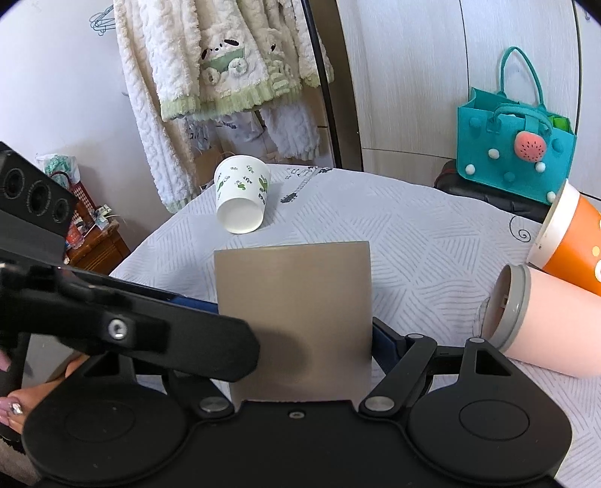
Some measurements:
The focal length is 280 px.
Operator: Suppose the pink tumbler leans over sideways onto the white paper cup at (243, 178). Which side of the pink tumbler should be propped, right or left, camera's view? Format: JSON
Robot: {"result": "left"}
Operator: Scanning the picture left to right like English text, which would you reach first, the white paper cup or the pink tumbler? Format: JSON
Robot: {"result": "the white paper cup"}
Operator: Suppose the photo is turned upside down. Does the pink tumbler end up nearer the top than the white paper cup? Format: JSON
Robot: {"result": "yes"}
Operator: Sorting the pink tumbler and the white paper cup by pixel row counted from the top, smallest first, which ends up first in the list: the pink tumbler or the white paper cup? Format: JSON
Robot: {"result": "the white paper cup"}
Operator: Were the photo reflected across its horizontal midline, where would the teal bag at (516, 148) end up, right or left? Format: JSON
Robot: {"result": "right"}
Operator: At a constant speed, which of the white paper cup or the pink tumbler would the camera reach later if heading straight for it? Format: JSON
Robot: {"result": "the white paper cup"}
